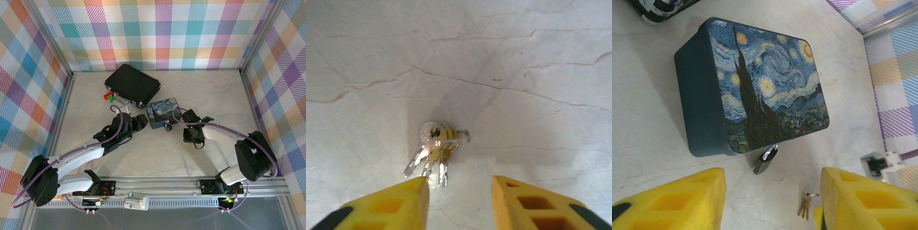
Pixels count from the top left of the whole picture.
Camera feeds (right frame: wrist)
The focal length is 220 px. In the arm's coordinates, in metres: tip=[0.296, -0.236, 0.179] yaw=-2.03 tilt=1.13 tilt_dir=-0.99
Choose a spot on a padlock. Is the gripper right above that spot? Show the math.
Padlock: pixel (764, 159)
Where the gripper would land: (639, 190)
Error right in the image: about 0.119 m
Error up in the image: about 0.037 m
Image right, in the arm's axes = (cos(yaw), sin(yaw)) = (cos(-2.03), sin(-2.03)) = (-0.443, -0.896)
Image up, in the arm's axes = (-sin(yaw), cos(yaw)) = (0.896, -0.443)
Move = error right * image right + error up * image up = 0.119 * (-0.443, -0.896) + 0.037 * (0.896, -0.443) = (-0.020, -0.123) m
Goal = tip + move = (0.296, -0.236) + (-0.020, -0.123) = (0.276, -0.359) m
Length of the move = sqrt((-0.020)^2 + (-0.123)^2) = 0.125 m
Lined up (within 0.02 m)? 0.125 >= 0.02, so no
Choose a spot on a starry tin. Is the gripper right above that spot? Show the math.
Starry tin: pixel (758, 73)
Where the gripper would land: (639, 190)
Error right in the image: about 0.060 m
Error up in the image: about 0.110 m
Image right, in the arm's axes = (cos(yaw), sin(yaw)) = (cos(-2.03), sin(-2.03)) = (-0.443, -0.896)
Image up, in the arm's axes = (-sin(yaw), cos(yaw)) = (0.896, -0.443)
Move = error right * image right + error up * image up = 0.060 * (-0.443, -0.896) + 0.110 * (0.896, -0.443) = (0.072, -0.102) m
Goal = tip + move = (0.296, -0.236) + (0.072, -0.102) = (0.368, -0.338) m
Length of the move = sqrt(0.072^2 + (-0.102)^2) = 0.125 m
Lined up (within 0.02 m)? 0.125 >= 0.02, so no
